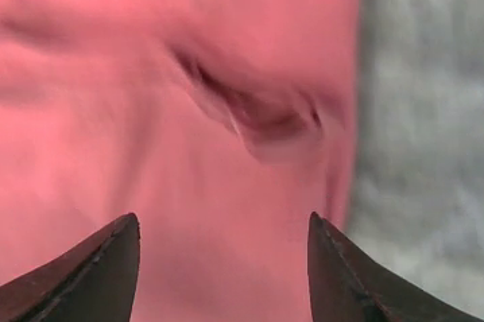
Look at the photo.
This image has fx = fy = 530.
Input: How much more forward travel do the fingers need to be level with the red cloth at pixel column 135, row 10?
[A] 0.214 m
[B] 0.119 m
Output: [B] 0.119 m
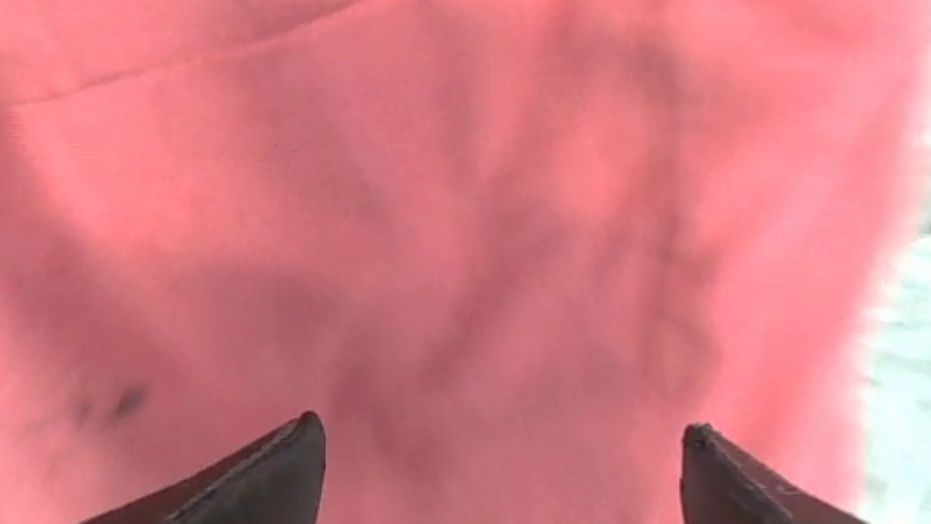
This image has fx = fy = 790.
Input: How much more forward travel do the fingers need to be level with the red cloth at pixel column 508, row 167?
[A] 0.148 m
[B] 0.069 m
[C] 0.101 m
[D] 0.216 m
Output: [B] 0.069 m
